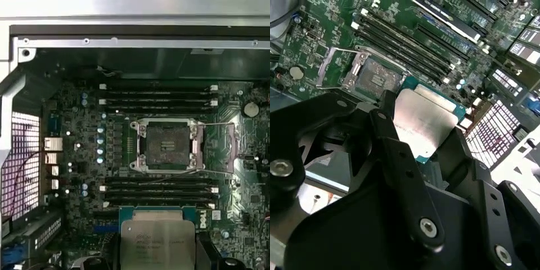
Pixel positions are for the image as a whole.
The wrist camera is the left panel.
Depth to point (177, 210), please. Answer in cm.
Roughly 15.7 centimeters.
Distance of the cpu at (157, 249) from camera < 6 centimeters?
Nope.
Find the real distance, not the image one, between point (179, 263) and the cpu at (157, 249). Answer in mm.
Roughly 15 millimeters.
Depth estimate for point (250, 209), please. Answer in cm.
Roughly 35.4 centimeters.
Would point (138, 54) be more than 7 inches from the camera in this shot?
Yep.
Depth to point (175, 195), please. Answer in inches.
Roughly 14.0 inches.
